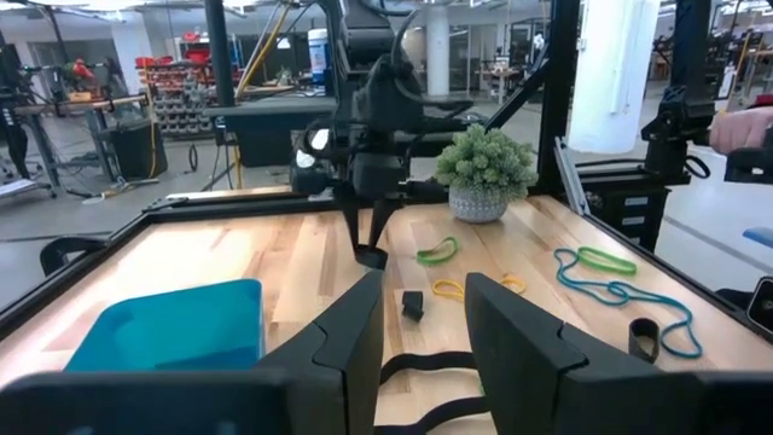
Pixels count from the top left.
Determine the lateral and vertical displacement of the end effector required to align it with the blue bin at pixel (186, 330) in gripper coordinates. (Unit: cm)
Left by 19.5 cm, then down by 15.7 cm
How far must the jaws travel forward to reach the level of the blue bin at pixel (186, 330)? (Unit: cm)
19.9 cm
